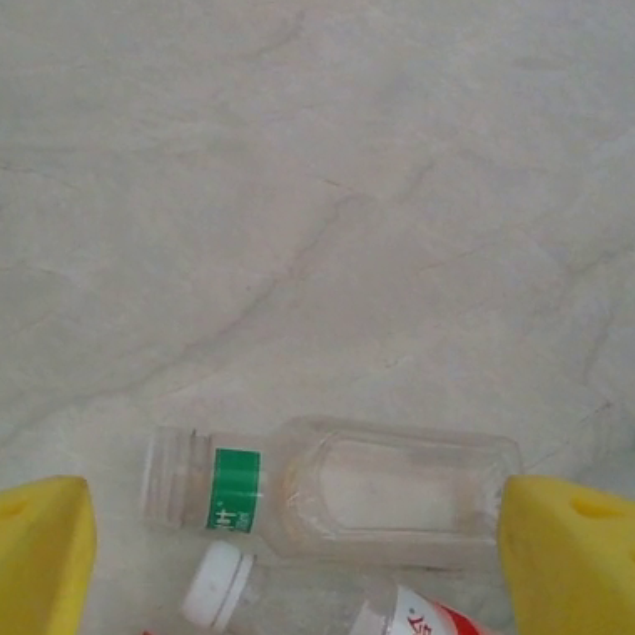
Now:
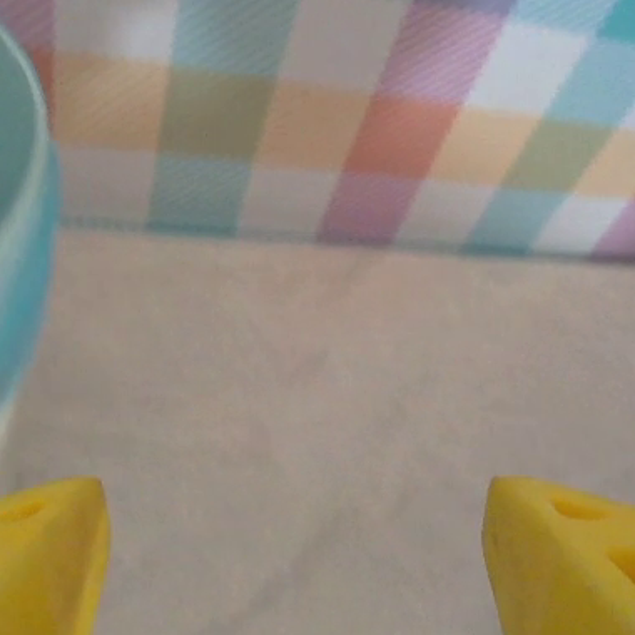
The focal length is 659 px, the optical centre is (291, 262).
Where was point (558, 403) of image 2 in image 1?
[598, 52]
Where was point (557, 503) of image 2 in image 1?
on the gripper
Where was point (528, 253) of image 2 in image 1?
out of view
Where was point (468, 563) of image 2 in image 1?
[503, 237]
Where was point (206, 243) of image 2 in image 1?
out of view
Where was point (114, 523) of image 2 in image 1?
[58, 243]
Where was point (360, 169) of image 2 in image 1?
out of view
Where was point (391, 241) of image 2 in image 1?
out of view
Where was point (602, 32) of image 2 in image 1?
out of view
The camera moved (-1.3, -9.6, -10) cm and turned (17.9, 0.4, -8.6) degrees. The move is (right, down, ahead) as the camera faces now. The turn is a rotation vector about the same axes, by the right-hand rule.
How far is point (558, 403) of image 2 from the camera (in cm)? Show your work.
In image 1: (598, 52)
Lens distortion: small
Without the rotation = (598, 52) rotated by (-17.9, -0.4, 8.6) degrees = (593, 309)
Shift in y = 309 - 403 = -94 px
Pixels from centre = 309 - 262 = 47 px
Depth = (focal length × move down - pixels from centre × move ahead) / shift = (659 × (-9.6) - 47 × (-10)) / (-94) = (-6326.4 - (-470)) / (-94) = -5856.4 / (-94) = 62.3 cm
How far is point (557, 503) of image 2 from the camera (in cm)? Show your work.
In image 1: it moves with the camera, so can't triangulate
Depth ≈ 7.9 cm
